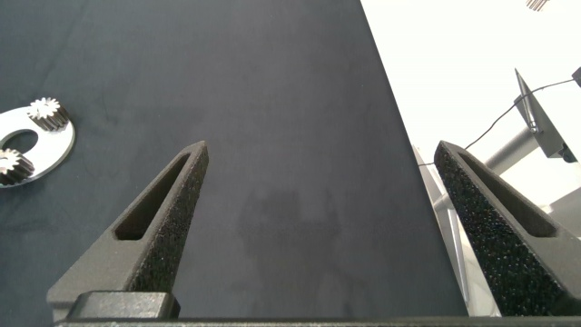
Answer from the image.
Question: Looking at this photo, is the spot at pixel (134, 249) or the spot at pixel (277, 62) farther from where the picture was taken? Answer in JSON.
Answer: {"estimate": "spot at pixel (277, 62)"}

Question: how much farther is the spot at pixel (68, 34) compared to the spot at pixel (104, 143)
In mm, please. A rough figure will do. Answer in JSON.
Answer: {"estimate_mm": 124}

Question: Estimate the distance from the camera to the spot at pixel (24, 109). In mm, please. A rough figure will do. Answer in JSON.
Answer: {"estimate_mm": 455}

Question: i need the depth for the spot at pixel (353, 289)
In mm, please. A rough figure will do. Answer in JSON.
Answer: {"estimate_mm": 359}

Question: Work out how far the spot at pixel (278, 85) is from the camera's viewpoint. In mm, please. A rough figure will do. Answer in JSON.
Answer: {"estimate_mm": 528}

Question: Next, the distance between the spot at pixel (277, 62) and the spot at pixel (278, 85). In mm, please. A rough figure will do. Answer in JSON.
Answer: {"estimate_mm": 63}

